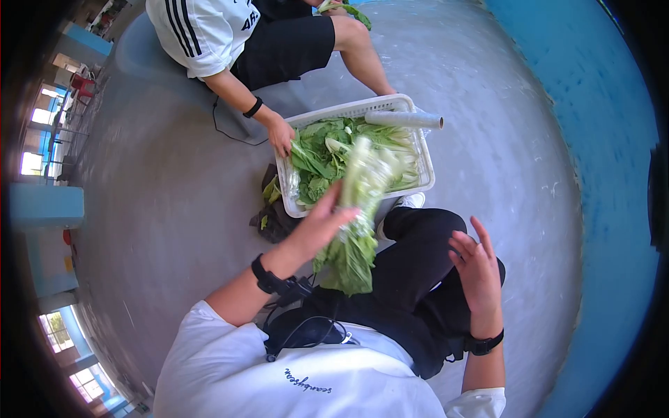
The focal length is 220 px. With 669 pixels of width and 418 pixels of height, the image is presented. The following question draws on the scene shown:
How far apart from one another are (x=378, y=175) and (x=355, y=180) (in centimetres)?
3.4

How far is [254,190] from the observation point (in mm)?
1035

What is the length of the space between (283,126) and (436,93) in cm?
84.6

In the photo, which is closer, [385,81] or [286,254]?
[286,254]

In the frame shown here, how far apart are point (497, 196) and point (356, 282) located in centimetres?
101.4

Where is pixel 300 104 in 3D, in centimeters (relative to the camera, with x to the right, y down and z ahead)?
(-16.5, -41.3, 87.4)

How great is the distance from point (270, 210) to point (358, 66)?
0.720 meters

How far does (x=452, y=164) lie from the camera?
3.093 ft

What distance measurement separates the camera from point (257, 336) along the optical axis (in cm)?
26.9

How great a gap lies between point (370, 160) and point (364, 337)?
33.3cm

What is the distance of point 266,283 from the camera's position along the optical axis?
0.310m

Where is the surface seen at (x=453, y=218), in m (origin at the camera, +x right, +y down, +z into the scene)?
(0.293, 0.051, 0.489)

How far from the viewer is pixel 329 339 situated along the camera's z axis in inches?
13.39

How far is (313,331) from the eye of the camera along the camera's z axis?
1.154 ft

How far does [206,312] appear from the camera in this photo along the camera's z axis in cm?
27.6

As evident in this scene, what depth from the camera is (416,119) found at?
64.1 centimetres

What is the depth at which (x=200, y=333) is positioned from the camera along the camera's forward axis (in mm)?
212

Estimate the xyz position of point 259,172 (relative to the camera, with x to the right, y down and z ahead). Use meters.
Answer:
(-0.402, -0.132, 1.050)

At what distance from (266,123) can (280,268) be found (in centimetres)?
47.5
